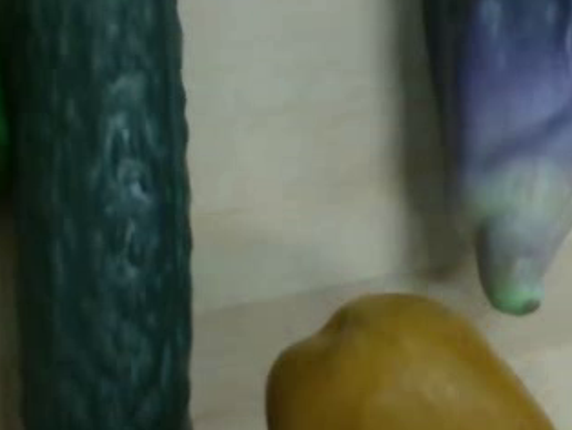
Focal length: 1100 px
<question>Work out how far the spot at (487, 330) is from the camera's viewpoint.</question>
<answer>The camera is 25 centimetres from the spot at (487, 330).</answer>
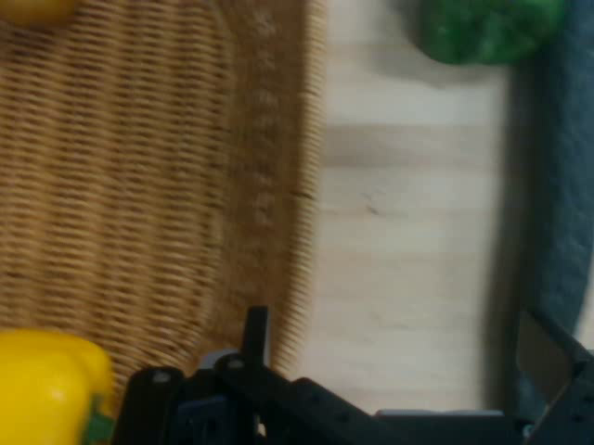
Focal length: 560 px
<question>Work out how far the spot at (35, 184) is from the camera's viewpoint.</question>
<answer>The camera is 30 centimetres from the spot at (35, 184).</answer>
